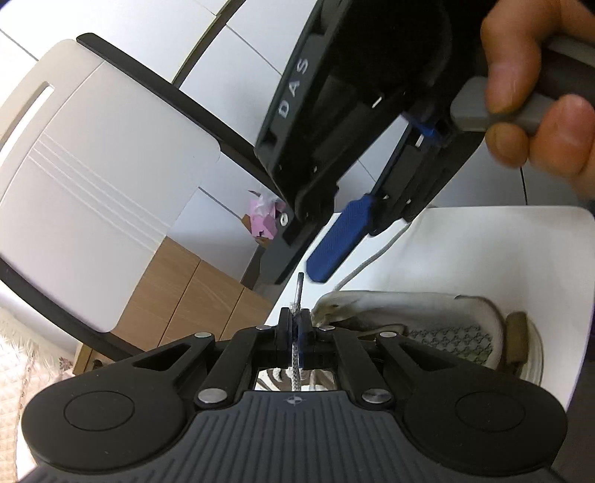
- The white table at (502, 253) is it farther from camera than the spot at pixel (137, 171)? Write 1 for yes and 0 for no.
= 0
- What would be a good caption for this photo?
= A gripper holds the end of a shoelace above a shoe while a hand works another black tool nearby.
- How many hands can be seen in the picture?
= one
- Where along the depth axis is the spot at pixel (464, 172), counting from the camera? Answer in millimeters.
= 501
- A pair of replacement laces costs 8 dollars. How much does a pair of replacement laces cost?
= 8 dollars
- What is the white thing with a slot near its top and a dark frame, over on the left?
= a chair back
